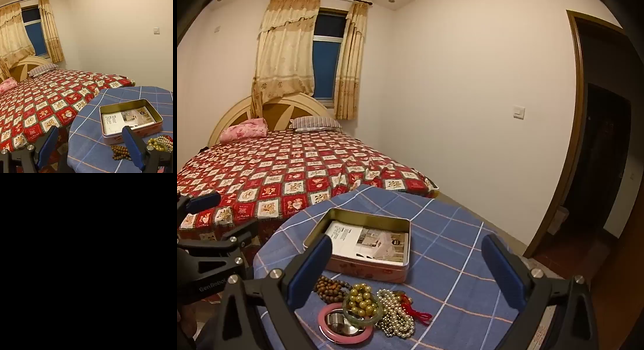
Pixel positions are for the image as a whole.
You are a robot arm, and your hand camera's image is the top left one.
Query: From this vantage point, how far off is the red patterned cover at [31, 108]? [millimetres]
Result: 583 millimetres.
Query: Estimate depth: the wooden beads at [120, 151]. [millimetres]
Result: 208 millimetres.
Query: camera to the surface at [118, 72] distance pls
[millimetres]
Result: 1818 millimetres.
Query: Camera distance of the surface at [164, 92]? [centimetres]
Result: 44.2 centimetres.
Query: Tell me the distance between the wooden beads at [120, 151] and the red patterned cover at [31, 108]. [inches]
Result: 23.2 inches.
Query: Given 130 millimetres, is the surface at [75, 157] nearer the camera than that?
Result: No.
